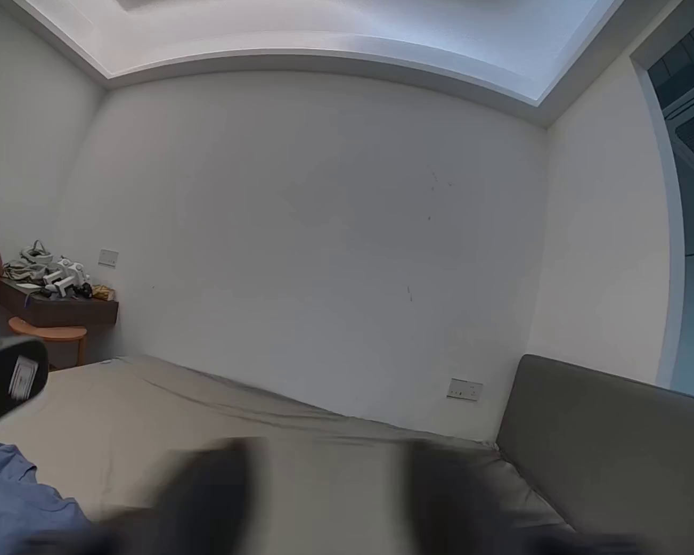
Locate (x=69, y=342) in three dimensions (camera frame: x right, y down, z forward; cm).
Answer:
(-140.7, 28.0, 107.4)

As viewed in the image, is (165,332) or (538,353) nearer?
(538,353)

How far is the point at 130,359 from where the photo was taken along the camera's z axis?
4.128ft

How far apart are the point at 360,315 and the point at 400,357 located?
0.277 meters

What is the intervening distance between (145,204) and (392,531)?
6.519 feet

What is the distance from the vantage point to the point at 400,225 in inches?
57.78

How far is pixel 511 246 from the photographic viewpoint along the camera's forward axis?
143.6 cm

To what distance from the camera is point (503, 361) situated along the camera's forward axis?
4.485ft

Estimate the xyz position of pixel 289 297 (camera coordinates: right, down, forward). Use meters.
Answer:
(-0.278, 0.095, 1.444)

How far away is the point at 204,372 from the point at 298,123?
1.449 meters

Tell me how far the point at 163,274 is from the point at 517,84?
237.2 centimetres

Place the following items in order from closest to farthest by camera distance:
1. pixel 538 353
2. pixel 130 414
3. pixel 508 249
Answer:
pixel 130 414
pixel 538 353
pixel 508 249

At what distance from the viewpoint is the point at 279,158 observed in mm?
1531

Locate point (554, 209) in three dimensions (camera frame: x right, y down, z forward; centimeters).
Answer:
(111.4, -39.7, 137.3)

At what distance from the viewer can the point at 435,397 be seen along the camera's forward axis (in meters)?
1.361

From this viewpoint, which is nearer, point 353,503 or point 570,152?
point 353,503

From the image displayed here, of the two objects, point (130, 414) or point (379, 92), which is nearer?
point (130, 414)

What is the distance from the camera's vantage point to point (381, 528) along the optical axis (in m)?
0.573

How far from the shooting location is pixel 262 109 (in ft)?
5.172

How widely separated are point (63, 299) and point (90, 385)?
59.4cm

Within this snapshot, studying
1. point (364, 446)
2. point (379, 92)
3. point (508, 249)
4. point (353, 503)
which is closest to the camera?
point (353, 503)

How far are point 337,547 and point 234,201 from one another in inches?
61.05

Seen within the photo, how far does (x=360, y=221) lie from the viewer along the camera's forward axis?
1475 mm
